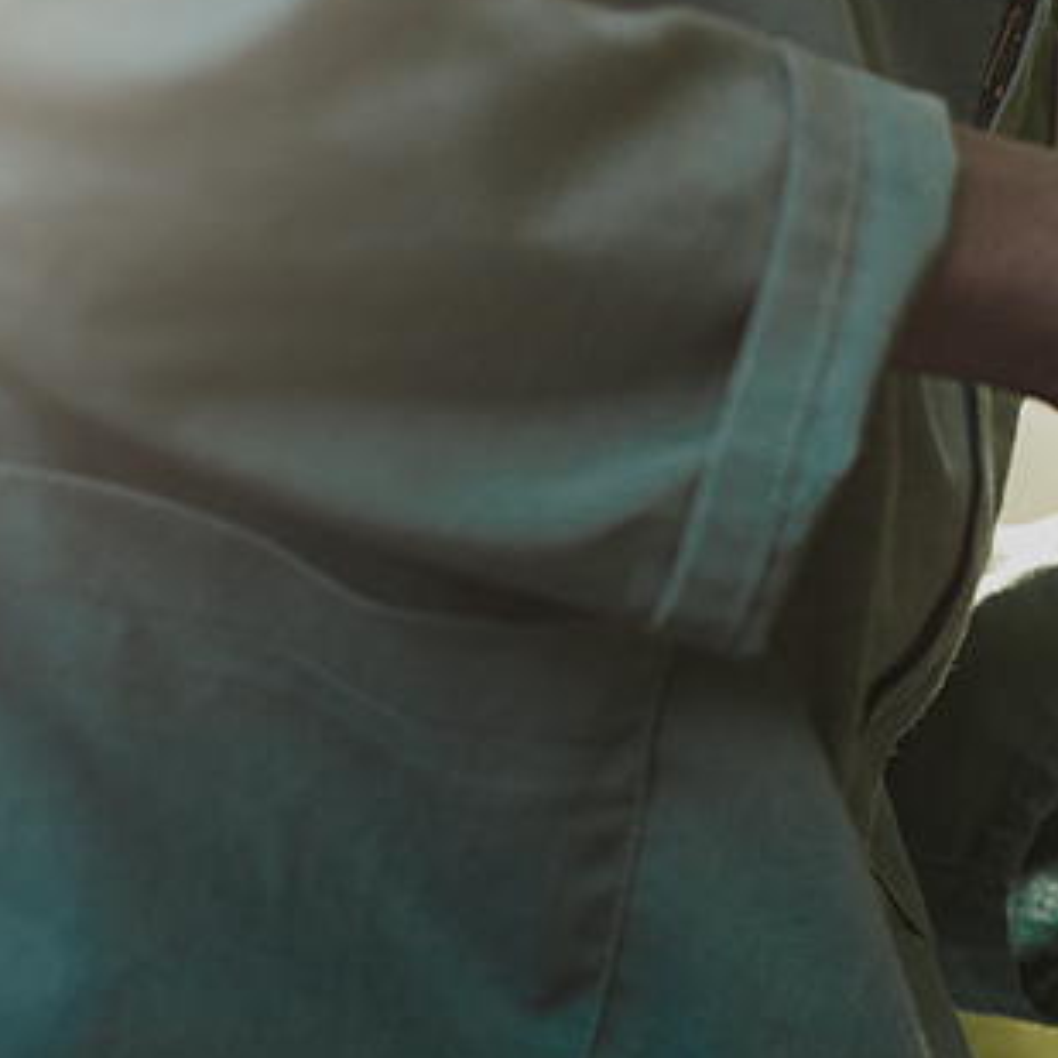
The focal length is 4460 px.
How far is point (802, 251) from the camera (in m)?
0.931
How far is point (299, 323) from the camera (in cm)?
92.3
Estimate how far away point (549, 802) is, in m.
1.000
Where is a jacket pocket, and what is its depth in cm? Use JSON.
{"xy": [234, 946], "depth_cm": 97.3}
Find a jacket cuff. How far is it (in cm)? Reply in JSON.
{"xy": [809, 337], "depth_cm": 93.4}
